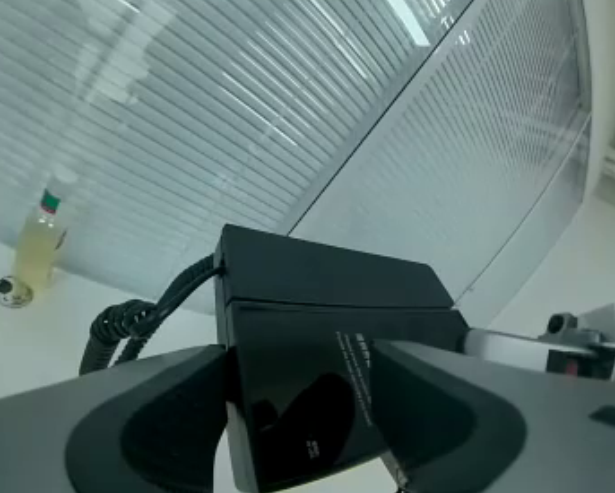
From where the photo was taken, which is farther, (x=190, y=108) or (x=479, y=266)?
(x=479, y=266)

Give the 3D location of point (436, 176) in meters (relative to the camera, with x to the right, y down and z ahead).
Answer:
(0.360, -0.188, 0.698)

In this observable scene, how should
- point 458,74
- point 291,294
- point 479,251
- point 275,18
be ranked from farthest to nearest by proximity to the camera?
point 479,251 → point 458,74 → point 275,18 → point 291,294

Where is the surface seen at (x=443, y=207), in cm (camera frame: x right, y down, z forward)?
(42.3, -11.6, 78.8)

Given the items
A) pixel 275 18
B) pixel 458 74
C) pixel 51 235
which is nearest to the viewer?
pixel 51 235

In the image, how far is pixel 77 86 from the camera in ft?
0.900

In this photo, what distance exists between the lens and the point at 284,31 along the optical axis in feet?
1.166

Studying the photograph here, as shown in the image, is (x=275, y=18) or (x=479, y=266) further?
(x=479, y=266)

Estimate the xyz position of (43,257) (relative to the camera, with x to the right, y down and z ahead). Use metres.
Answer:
(-0.383, 0.026, 0.298)

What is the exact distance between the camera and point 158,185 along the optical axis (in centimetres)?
42.3

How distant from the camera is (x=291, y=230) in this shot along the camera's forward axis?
55.9 centimetres

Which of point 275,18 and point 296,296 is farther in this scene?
point 275,18

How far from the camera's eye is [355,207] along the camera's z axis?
2.094 ft

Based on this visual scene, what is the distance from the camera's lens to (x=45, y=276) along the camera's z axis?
319mm

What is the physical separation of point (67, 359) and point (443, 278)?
46.02 inches

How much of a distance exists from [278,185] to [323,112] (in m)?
0.169

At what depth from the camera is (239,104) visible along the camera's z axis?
401 mm

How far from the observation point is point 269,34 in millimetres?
351

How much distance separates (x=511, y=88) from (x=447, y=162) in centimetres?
34.0

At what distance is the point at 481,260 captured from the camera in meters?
1.138

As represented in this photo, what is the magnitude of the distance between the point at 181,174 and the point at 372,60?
1.371 ft

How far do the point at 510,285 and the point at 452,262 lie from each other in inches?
40.86

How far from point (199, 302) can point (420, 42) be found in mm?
766
